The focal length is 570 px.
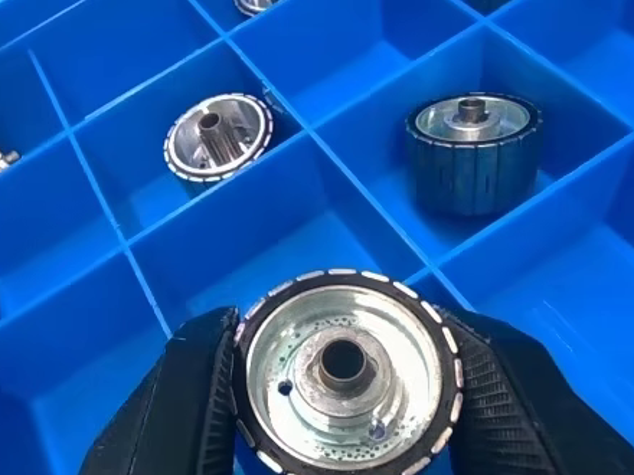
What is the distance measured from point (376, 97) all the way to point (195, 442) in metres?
0.110

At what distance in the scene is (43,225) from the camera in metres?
0.170

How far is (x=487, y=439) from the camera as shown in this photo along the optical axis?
0.077 meters

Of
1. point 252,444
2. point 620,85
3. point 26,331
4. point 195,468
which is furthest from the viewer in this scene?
point 620,85

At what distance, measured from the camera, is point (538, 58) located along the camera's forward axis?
0.487 feet

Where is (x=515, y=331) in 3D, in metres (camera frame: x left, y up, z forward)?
(-0.029, -0.014, 0.086)

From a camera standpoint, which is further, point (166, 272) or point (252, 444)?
point (166, 272)

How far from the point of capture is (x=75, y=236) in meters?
0.178

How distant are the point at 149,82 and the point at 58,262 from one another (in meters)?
0.064

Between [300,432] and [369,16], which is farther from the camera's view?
[369,16]

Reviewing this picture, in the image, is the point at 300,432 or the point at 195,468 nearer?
the point at 195,468

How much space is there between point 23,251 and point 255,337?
0.376 feet

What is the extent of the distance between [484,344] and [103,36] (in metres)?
0.171

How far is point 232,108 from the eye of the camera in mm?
166

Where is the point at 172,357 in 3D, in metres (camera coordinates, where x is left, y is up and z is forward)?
(0.021, -0.017, 0.080)

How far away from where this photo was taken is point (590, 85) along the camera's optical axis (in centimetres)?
17.9

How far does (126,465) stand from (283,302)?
0.040 m

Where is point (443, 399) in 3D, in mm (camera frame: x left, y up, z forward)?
(-18, -24, 84)

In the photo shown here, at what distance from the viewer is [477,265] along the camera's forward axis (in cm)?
12.9

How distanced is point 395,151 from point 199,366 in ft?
0.356

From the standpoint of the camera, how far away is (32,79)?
189 millimetres

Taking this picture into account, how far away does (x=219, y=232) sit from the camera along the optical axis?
14.9 centimetres

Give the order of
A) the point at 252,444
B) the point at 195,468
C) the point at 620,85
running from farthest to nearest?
1. the point at 620,85
2. the point at 252,444
3. the point at 195,468
